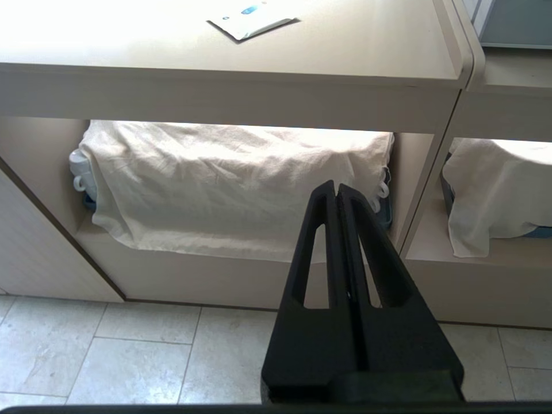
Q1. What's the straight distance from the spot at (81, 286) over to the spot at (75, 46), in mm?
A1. I get 819 mm.

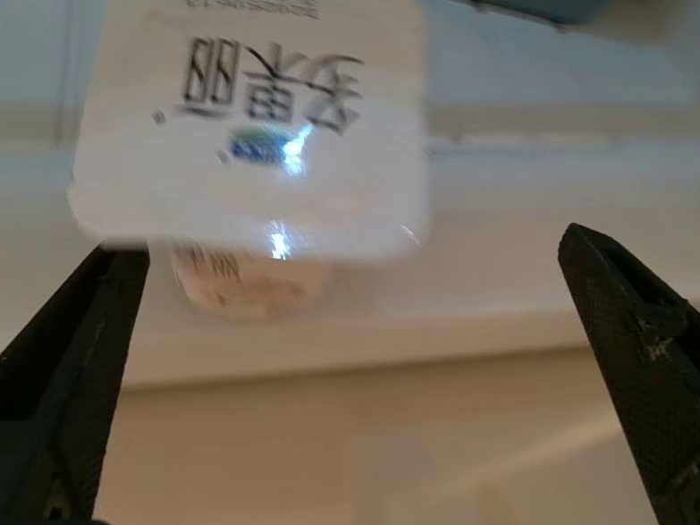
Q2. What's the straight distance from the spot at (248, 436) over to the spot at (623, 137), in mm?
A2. I get 200 mm.

